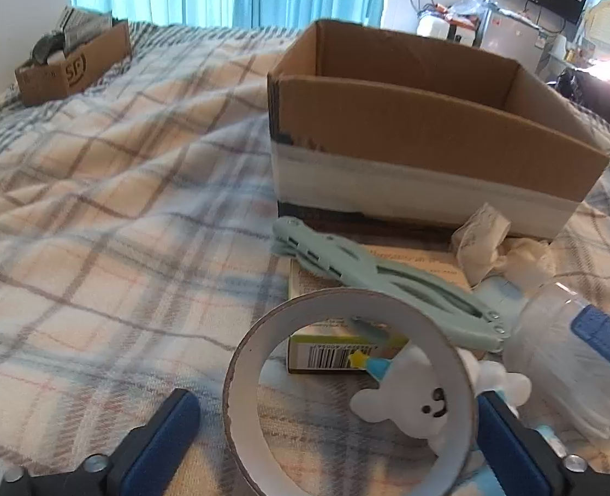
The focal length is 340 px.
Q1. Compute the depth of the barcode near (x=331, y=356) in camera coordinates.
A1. 15.0cm

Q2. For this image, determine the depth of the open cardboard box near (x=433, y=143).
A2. 17.0cm

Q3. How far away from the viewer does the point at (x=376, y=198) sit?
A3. 20.2cm

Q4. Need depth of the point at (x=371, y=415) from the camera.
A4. 13.2cm

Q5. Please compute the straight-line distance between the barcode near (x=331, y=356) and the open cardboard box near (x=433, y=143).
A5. 12.5cm

